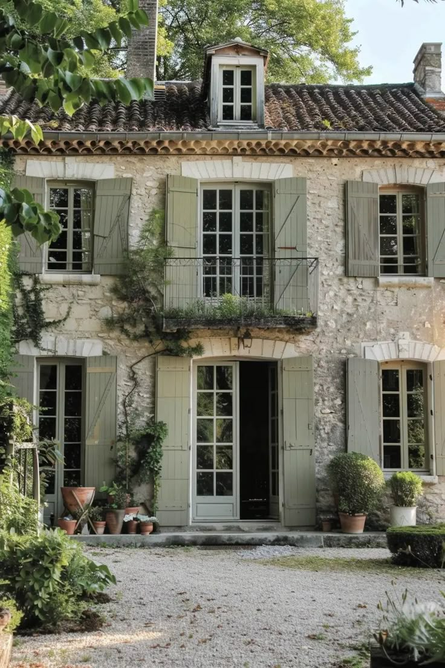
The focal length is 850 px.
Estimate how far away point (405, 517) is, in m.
10.719
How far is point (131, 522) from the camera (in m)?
10.570
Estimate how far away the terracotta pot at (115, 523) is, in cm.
1050.0
